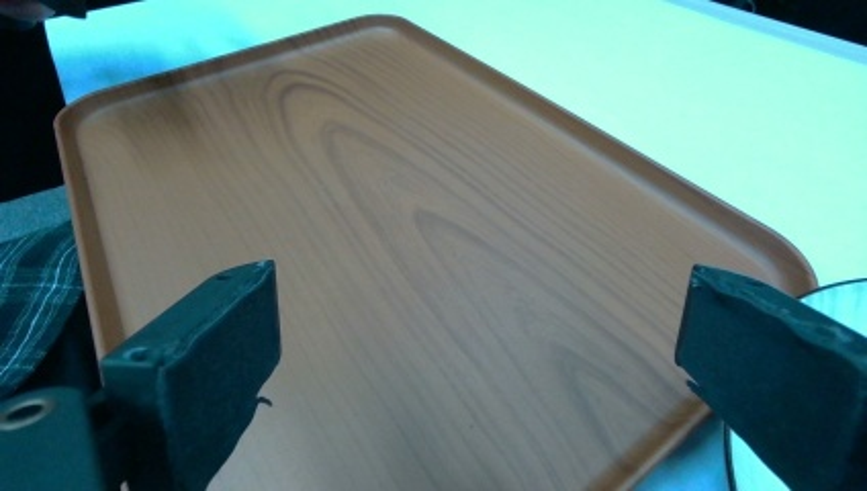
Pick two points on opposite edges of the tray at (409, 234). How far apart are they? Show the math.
True size ~ 33.0 cm
Edges: (80, 253), (800, 253)
Size in pixels = 800 - 80 = 720 px
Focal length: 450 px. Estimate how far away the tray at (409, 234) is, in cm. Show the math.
Depth = focal length * true size / size in pixels = 450 * 33.0 / 720 = 20.6 cm
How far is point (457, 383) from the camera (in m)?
0.17
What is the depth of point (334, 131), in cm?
29.1
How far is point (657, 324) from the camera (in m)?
0.18
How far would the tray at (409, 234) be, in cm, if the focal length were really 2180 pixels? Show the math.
Depth = focal length * true size / size in pixels = 2180 * 33.0 / 720 = 99.9 cm
